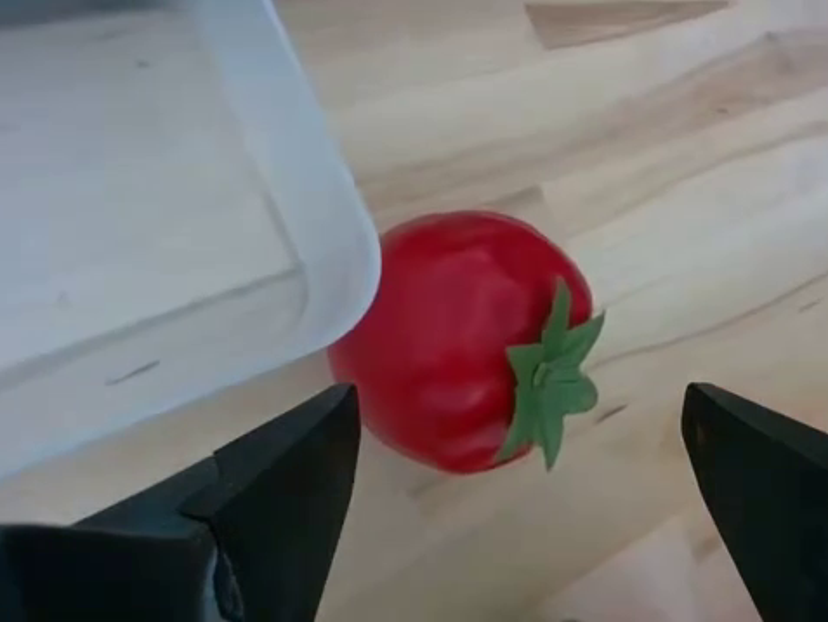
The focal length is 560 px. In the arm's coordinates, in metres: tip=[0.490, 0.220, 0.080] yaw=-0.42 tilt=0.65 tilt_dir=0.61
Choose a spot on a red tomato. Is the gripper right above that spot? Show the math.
Red tomato: at (457, 344)
Going straight down, the gripper lands at: (487, 415)
Gap right in the image ≈ -0.007 m
Gap up in the image ≈ 0.016 m
Image right, in the arm's axes = (cos(yaw), sin(yaw)) = (cos(-0.42), sin(-0.42)) = (0.913, -0.408)
Image up, in the arm's axes = (-sin(yaw), cos(yaw)) = (0.408, 0.913)
Move = gap right × image right + gap up × image up = -0.007 × (0.913, -0.408) + 0.016 × (0.408, 0.913) = (0.000, 0.017) m
Target = tip + move = (0.490, 0.220) + (0.000, 0.017) = (0.490, 0.237) m
Distance to move = √(0.000² + 0.017²) = 0.017 m
Lined up (within 0.02 m)? 0.017 < 0.02, so yes
